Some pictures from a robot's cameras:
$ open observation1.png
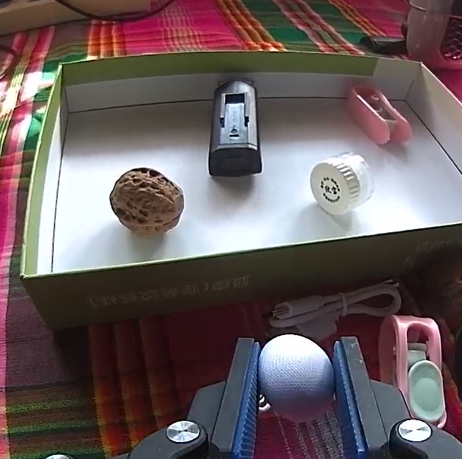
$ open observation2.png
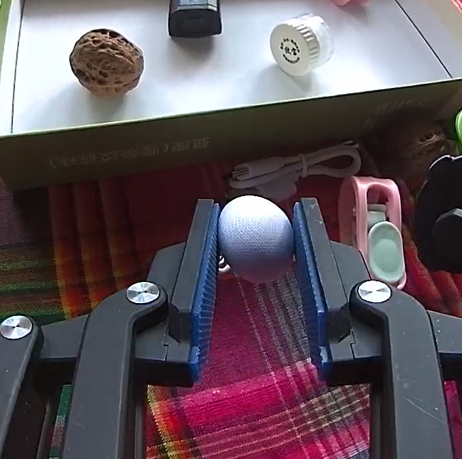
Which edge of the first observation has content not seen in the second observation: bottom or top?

top

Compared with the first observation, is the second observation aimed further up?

no

